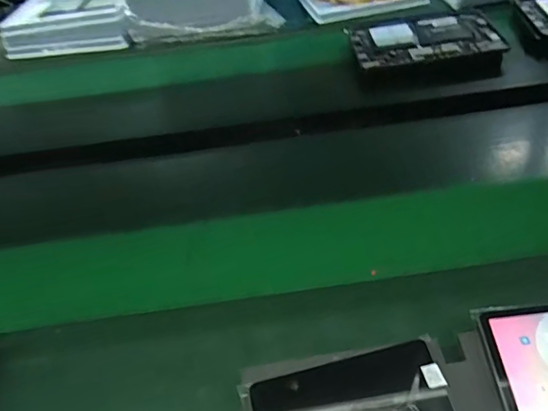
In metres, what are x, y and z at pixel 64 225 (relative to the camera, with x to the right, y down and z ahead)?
(-0.299, 0.033, 0.746)

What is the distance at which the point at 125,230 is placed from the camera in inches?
30.83

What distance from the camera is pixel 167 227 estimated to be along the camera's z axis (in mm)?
807

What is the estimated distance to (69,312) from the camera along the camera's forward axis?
725 millimetres

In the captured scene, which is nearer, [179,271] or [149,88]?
[179,271]

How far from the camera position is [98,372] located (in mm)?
494

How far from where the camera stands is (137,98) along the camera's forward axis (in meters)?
1.138

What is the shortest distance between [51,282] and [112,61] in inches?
21.90

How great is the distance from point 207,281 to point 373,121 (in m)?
0.372

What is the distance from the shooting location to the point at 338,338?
46.3 cm

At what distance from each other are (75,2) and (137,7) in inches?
9.50

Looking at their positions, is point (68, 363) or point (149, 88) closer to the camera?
point (68, 363)

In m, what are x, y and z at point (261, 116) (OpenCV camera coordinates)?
(-0.022, -0.191, 1.096)

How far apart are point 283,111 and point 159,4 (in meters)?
0.306

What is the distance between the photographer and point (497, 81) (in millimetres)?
840

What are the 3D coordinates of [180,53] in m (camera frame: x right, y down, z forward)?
(-0.185, -0.308, 1.062)

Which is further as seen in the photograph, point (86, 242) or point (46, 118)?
point (46, 118)

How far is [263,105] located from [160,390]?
2.411 feet

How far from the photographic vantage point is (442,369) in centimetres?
40.3

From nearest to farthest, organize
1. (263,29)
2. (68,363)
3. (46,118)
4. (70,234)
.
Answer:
1. (68,363)
2. (70,234)
3. (263,29)
4. (46,118)

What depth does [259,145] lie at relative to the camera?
33.38 inches

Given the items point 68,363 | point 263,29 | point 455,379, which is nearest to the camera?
point 455,379

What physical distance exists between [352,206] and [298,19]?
0.616 m
